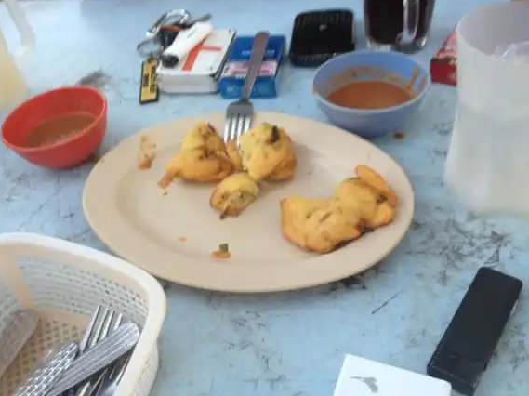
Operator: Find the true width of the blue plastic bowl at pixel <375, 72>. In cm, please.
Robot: 10.3 cm
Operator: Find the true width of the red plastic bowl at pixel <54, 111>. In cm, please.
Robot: 9.6 cm
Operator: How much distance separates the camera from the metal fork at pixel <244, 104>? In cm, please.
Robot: 91.6 cm
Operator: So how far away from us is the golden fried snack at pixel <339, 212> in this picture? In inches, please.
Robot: 30.4 in
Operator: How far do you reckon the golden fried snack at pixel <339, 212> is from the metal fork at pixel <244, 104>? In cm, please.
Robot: 18.6 cm
